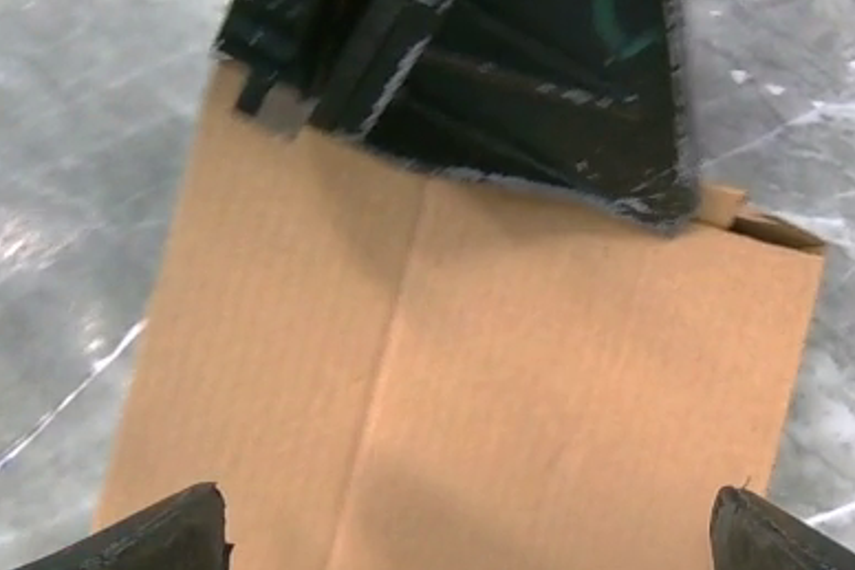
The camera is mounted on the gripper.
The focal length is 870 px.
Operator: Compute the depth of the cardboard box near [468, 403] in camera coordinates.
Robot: Close to 7.6 in.
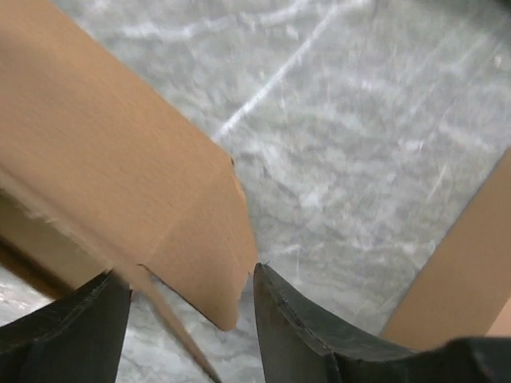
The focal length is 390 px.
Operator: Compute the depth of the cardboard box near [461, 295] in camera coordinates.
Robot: Close to 8.2 in.
